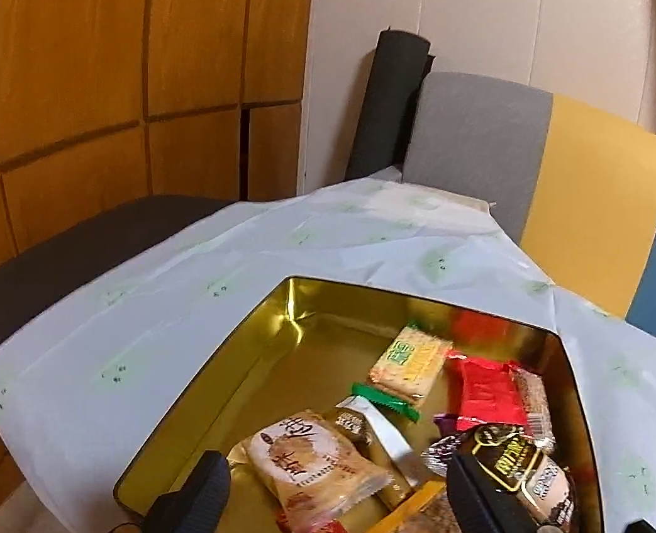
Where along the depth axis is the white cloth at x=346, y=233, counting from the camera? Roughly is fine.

I'd estimate 24 in.

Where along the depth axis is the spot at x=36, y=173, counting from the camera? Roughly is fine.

I'd estimate 23 in.

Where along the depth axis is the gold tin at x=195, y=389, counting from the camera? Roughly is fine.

I'd estimate 10 in.

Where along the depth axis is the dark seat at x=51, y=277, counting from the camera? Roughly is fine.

I'd estimate 18 in.

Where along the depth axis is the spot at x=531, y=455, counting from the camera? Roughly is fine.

I'd estimate 8 in.

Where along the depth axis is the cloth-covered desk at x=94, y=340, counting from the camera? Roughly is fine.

I'd estimate 14 in.

